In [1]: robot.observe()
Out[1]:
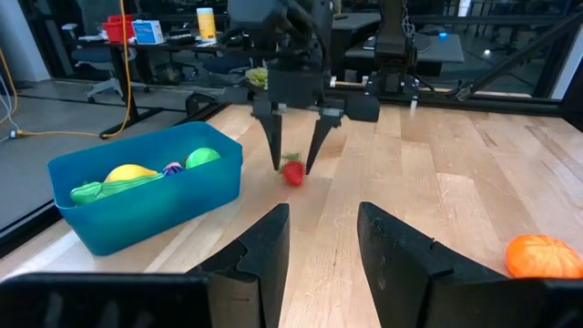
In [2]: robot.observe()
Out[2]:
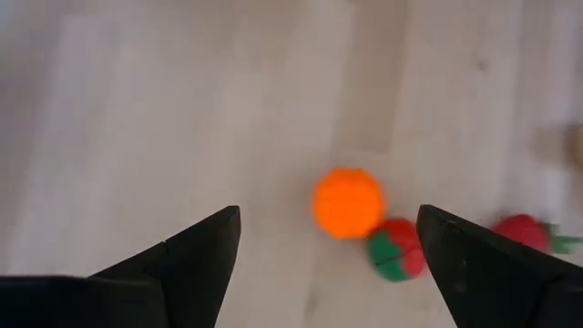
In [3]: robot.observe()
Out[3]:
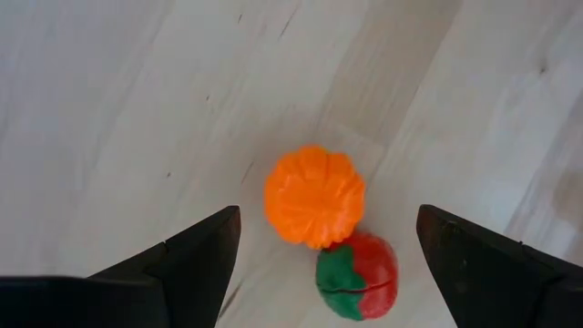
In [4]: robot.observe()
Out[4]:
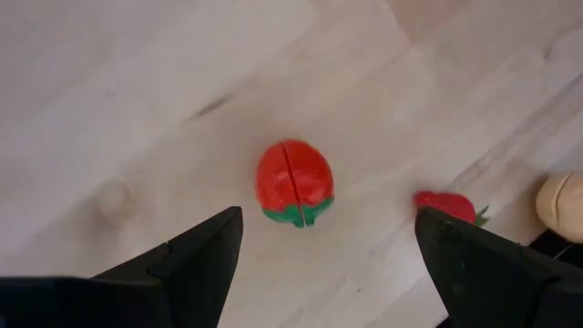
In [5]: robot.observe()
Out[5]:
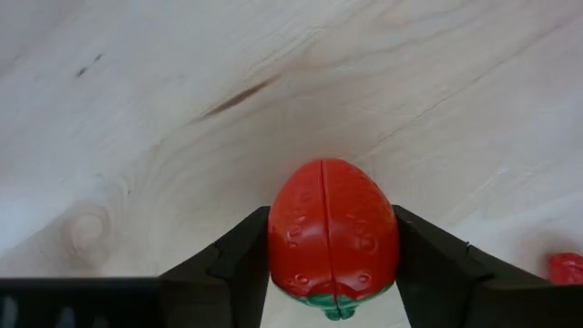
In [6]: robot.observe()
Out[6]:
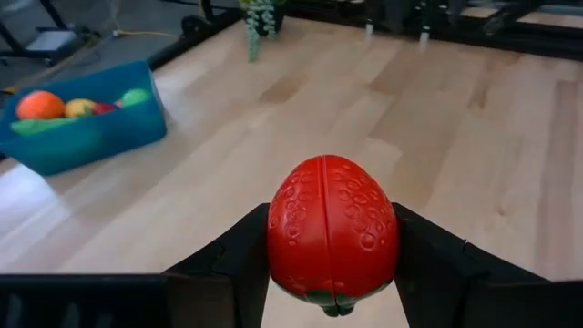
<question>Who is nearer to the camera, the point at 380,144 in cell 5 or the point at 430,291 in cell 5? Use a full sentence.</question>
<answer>Out of the point at 380,144 in cell 5 and the point at 430,291 in cell 5, closest to the camera is the point at 430,291 in cell 5.</answer>
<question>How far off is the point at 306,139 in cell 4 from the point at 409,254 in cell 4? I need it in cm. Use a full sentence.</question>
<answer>A straight line from the point at 409,254 in cell 4 to the point at 306,139 in cell 4 would be 10.2 cm long.</answer>
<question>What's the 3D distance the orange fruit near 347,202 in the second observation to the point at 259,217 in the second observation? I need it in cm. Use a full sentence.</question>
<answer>The actual distance between the orange fruit near 347,202 in the second observation and the point at 259,217 in the second observation is close to 7.2 cm.</answer>
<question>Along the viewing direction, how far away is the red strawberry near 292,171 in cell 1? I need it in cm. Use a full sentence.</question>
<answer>From where the picture was taken, the red strawberry near 292,171 in cell 1 is about 38.1 cm away.</answer>
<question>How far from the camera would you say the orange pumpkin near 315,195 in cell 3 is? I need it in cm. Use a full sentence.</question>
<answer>The orange pumpkin near 315,195 in cell 3 appears at a camera distance of 13.1 cm.</answer>
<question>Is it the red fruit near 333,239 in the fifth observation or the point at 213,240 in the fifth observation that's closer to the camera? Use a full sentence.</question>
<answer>Between the red fruit near 333,239 in the fifth observation and the point at 213,240 in the fifth observation, the one that comes first in depth is the red fruit near 333,239 in the fifth observation.</answer>
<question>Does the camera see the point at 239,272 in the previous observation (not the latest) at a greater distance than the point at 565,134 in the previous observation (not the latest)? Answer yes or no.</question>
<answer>no</answer>
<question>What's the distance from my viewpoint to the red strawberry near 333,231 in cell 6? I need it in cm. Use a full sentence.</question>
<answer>From the lens, the red strawberry near 333,231 in cell 6 is about 7.5 cm away.</answer>
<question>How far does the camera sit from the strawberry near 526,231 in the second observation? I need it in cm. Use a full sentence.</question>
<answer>The strawberry near 526,231 in the second observation appears at a camera distance of 20.7 cm.</answer>
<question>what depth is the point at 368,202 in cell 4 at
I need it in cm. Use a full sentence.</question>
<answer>The camera is separated from the point at 368,202 in cell 4 by 19.7 cm.</answer>
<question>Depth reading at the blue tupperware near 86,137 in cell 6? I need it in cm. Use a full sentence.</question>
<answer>The camera depth at the blue tupperware near 86,137 in cell 6 is 36.3 cm.</answer>
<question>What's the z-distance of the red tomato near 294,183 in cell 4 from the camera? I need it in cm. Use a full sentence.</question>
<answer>From where the picture was taken, the red tomato near 294,183 in cell 4 is about 14.0 cm away.</answer>
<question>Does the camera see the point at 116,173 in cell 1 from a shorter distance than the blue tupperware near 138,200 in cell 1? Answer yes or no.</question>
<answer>no</answer>
